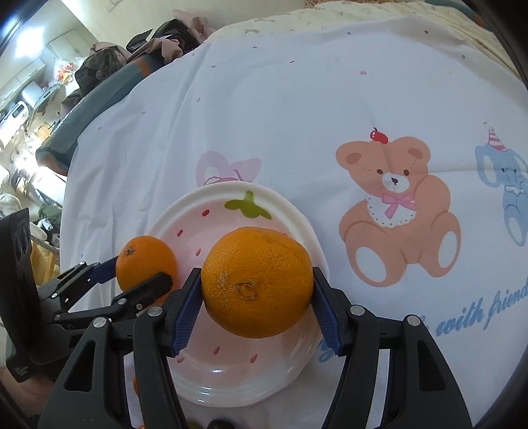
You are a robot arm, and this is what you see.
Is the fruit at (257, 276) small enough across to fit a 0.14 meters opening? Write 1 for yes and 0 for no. 1
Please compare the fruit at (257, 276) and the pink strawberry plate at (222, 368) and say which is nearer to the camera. the fruit
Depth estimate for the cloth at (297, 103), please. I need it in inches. 8.6 inches
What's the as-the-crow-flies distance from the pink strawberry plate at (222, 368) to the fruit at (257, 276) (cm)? 11.4 centimeters
